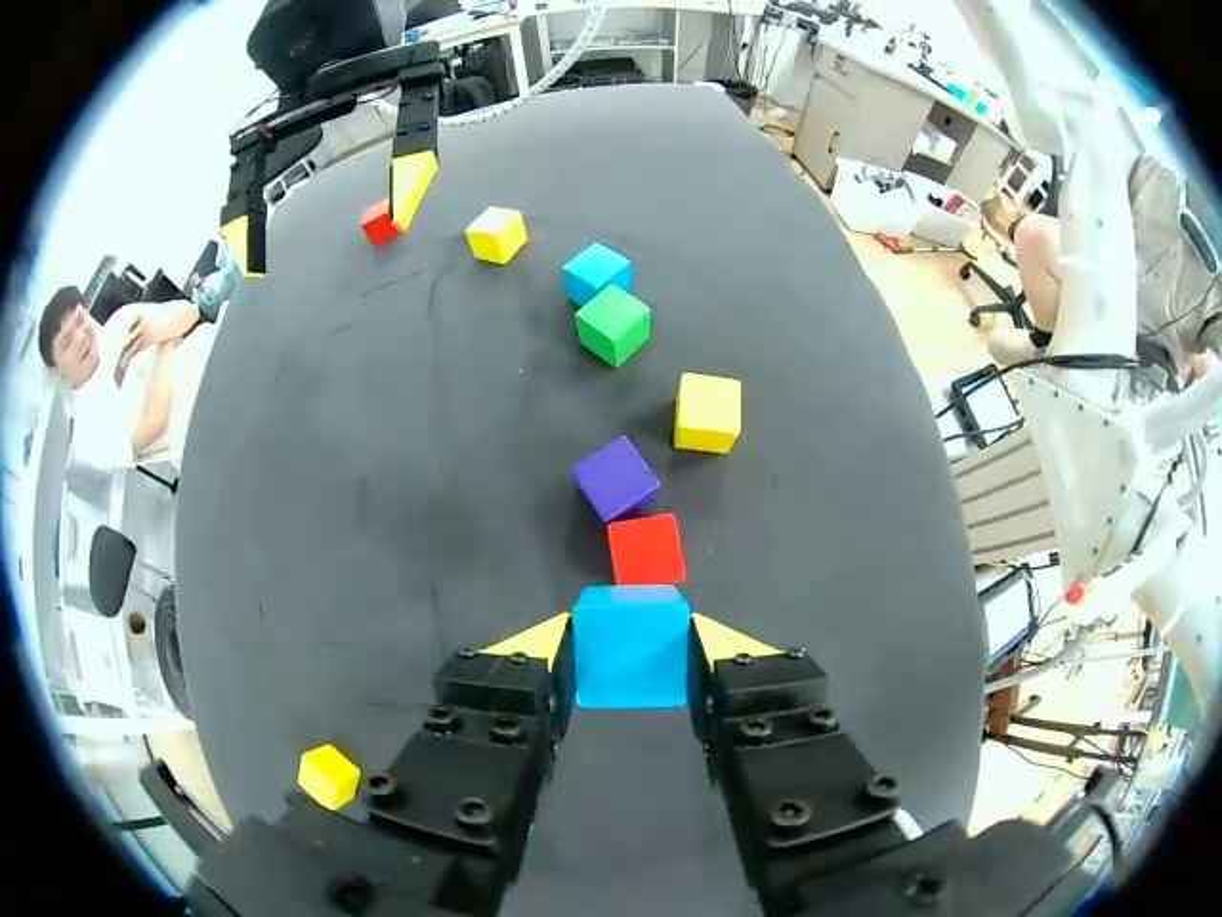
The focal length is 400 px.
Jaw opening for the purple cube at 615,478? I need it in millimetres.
32 millimetres
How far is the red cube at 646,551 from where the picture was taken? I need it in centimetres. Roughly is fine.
17 centimetres
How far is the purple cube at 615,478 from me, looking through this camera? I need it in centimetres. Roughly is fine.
18 centimetres
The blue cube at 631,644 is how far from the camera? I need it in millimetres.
98 millimetres
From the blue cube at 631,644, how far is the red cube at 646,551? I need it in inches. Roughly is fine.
3 inches
